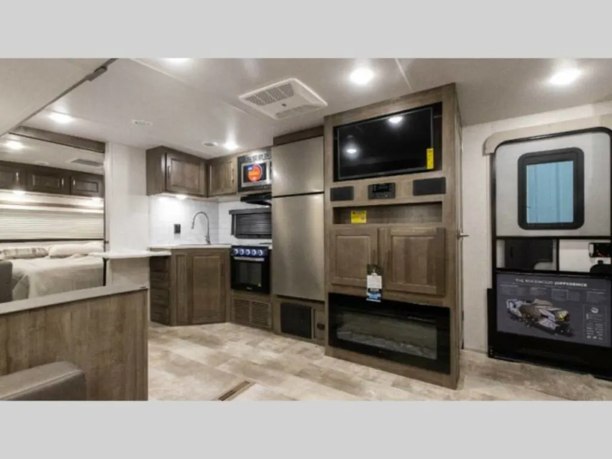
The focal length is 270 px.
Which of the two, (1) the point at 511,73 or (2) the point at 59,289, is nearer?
(1) the point at 511,73

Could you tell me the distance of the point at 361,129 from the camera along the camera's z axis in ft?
7.56

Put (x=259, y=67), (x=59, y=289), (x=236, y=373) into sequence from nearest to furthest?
1. (x=259, y=67)
2. (x=236, y=373)
3. (x=59, y=289)

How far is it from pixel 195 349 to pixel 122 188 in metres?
2.17

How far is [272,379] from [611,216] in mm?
2919

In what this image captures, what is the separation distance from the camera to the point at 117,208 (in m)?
3.28

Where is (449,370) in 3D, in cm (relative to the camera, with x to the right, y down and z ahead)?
(102, 100, 193)

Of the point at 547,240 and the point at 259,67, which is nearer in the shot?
the point at 259,67

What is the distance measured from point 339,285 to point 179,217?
106 inches

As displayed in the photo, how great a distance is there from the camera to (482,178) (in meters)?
2.61

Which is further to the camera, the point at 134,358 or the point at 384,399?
the point at 384,399

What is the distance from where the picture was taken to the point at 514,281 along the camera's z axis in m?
2.46

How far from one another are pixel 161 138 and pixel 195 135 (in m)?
0.47

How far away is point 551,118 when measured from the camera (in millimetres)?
2328

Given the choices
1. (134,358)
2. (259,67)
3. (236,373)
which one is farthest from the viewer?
(236,373)

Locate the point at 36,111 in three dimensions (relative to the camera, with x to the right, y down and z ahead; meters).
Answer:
(-1.85, -0.81, 1.86)

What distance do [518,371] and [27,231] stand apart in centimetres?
535

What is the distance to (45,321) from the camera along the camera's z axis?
3.84ft

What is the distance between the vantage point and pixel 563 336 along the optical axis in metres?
2.25

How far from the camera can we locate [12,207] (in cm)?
324

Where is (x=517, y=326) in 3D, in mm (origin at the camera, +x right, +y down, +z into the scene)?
(1887, 867, 2426)

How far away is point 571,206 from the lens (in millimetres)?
2252

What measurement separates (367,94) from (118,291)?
2.07m
